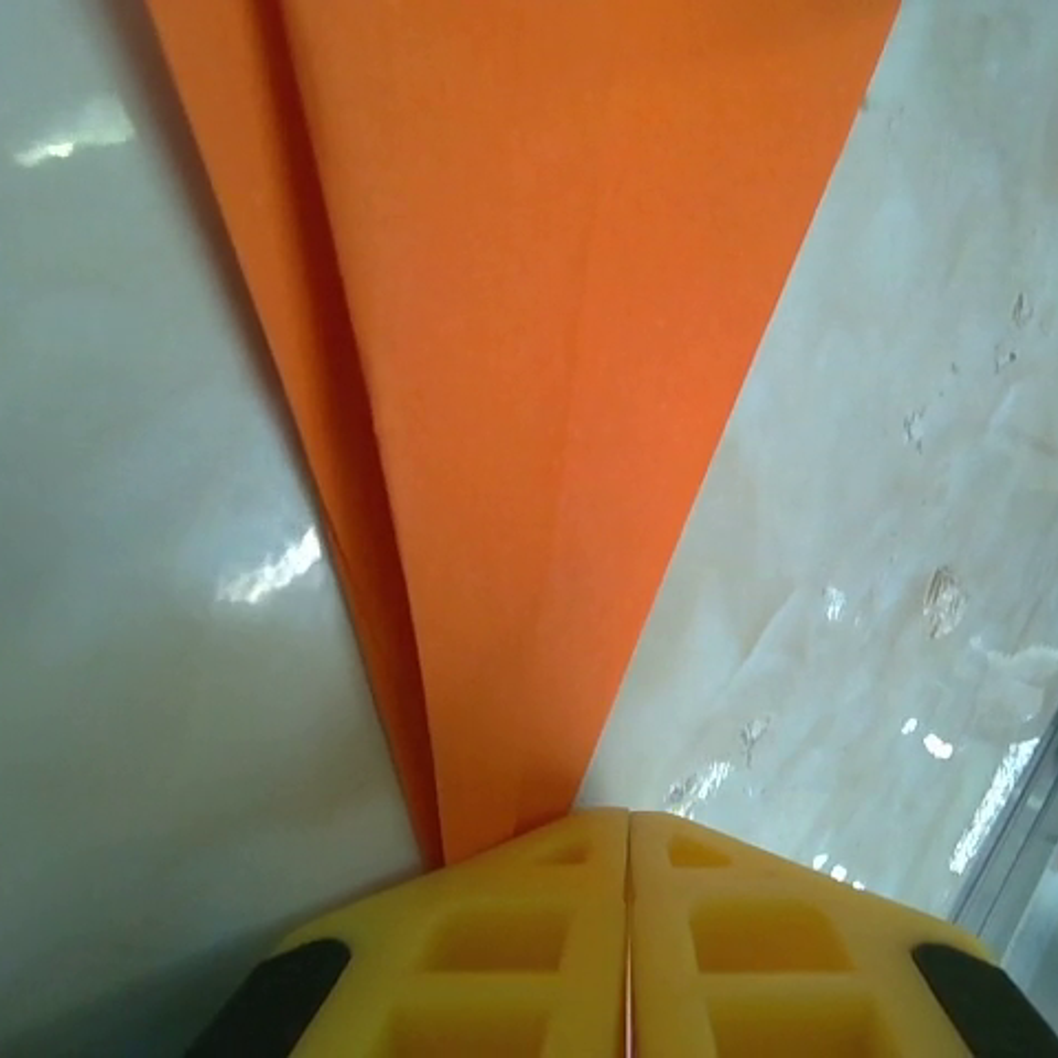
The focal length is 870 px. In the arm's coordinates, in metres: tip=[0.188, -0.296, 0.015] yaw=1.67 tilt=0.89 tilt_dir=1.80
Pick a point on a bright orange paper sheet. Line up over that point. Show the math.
Bright orange paper sheet: pixel (552, 199)
Where the gripper would land: (600, 836)
Gap right in the image ~ -0.005 m
Gap up in the image ~ 0.066 m
Image right, in the arm's axes = (cos(yaw), sin(yaw)) = (cos(1.67), sin(1.67)) = (-0.099, 0.995)
Image up, in the arm's axes = (-sin(yaw), cos(yaw)) = (-0.995, -0.099)
Move = gap right * image right + gap up * image up = -0.005 * (-0.099, 0.995) + 0.066 * (-0.995, -0.099) = (-0.065, -0.012) m
Goal = tip + move = (0.188, -0.296) + (-0.065, -0.012) = (0.123, -0.308) m
Distance to move = sqrt((-0.065)**2 + (-0.012)**2) = 0.066 m
Lined up before the move (within 0.02 m)? 0.066 >= 0.02, so no
